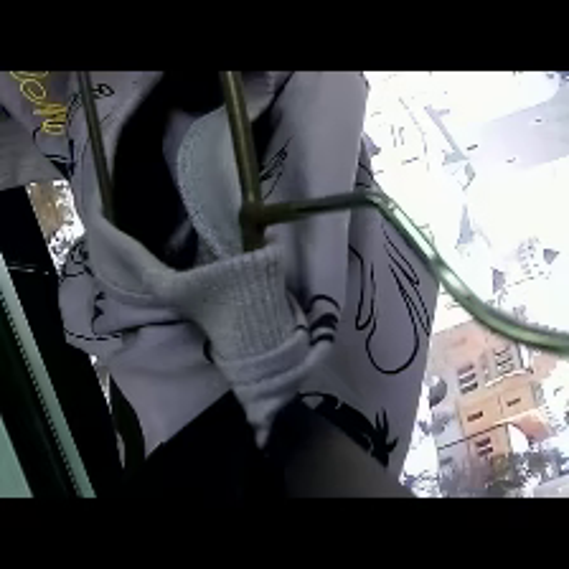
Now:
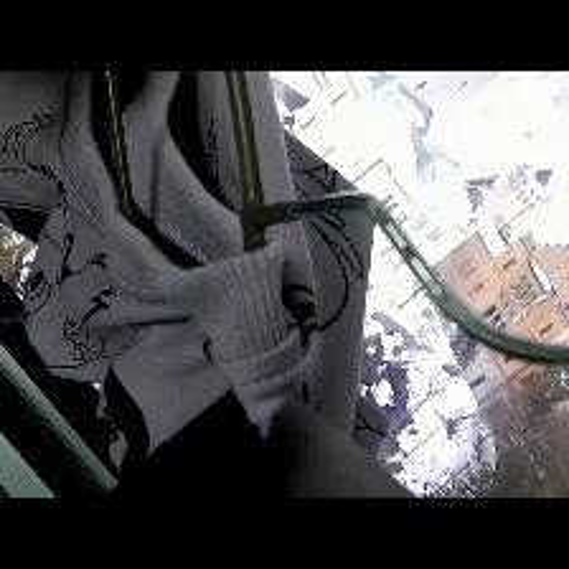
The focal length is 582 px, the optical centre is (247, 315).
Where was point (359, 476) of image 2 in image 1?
on the gripper
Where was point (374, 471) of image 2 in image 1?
on the gripper
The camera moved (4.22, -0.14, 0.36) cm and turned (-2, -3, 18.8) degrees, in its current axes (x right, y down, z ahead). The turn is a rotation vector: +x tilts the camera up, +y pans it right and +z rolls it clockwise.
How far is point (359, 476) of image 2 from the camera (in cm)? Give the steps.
Same point in image 1: it moves with the camera, so can't triangulate
Depth by eye ≈ 10.4 cm
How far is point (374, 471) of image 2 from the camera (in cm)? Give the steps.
Same point in image 1: it moves with the camera, so can't triangulate
Depth by eye ≈ 10.6 cm
